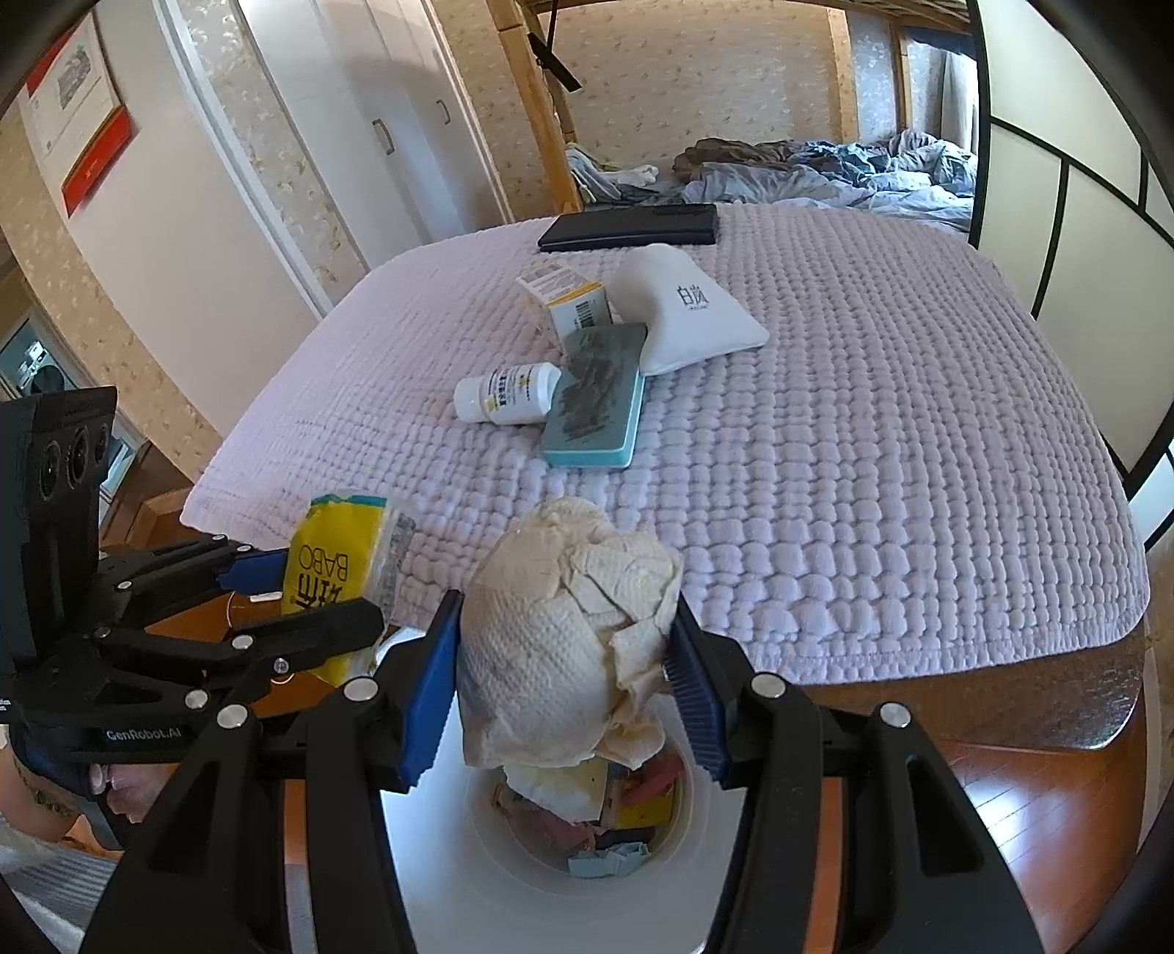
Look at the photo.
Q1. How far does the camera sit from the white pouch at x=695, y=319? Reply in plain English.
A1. The white pouch at x=695, y=319 has a depth from the camera of 22.8 centimeters.

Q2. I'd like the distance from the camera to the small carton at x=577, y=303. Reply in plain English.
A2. Measured from the camera, the small carton at x=577, y=303 is 25.6 centimeters away.

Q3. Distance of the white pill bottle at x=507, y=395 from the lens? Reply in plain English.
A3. The z-distance from the camera to the white pill bottle at x=507, y=395 is 23.8 centimeters.

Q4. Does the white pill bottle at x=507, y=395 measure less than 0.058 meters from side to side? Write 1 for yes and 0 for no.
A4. 1

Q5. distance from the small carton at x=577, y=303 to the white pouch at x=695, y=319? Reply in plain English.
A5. The distance from the small carton at x=577, y=303 to the white pouch at x=695, y=319 is 7.3 centimeters.

